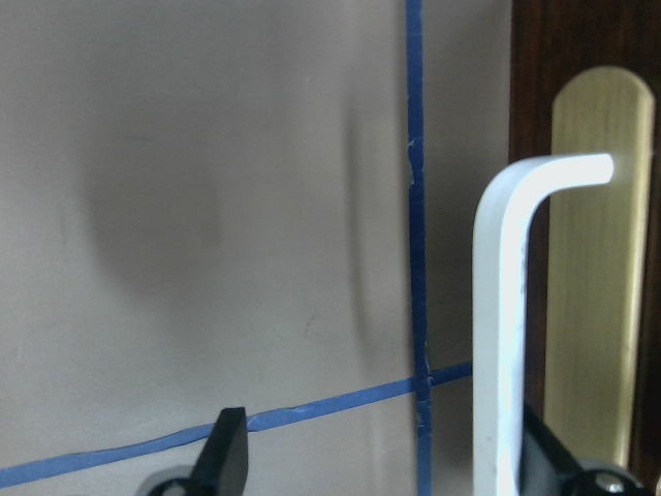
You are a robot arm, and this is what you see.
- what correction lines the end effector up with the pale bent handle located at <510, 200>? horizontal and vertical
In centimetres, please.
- 3.8 centimeters right, 7.4 centimeters up
